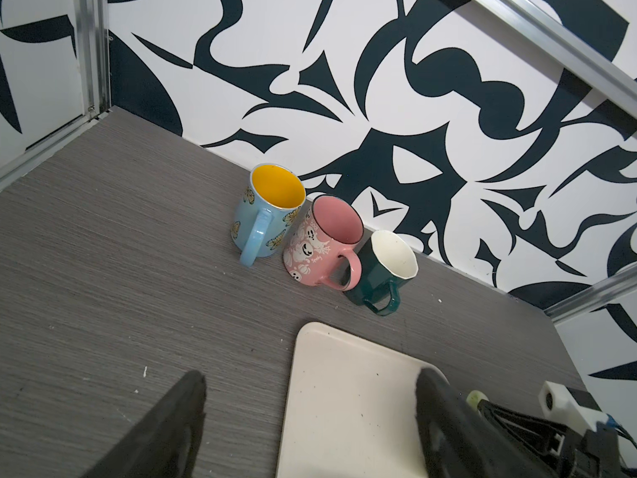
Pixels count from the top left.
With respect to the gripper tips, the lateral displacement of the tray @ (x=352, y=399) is 6.3 cm right.
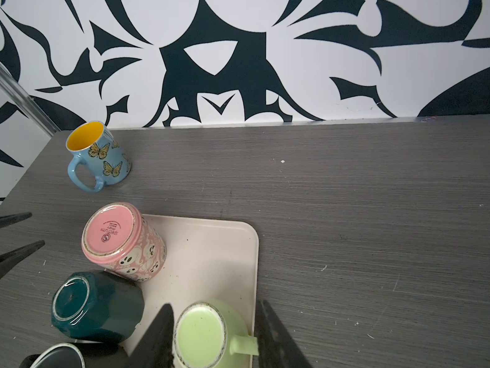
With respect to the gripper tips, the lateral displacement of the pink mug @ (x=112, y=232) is 14.1 cm left.
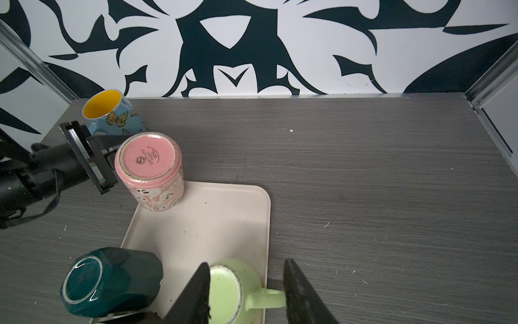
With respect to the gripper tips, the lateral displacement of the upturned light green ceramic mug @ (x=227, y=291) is 2.1 cm left.
